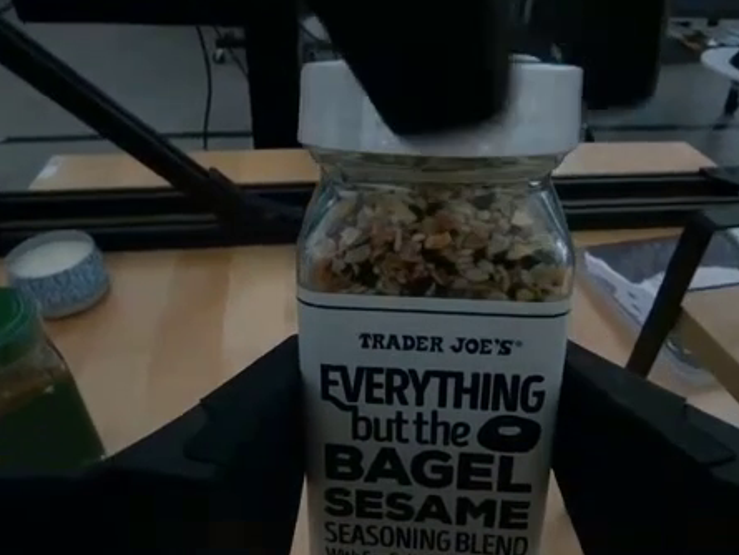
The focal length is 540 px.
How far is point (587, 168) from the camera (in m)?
0.60
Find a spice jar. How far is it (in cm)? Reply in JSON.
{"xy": [437, 261], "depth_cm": 7.7}
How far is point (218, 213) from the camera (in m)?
0.45
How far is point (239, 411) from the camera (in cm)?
7.1
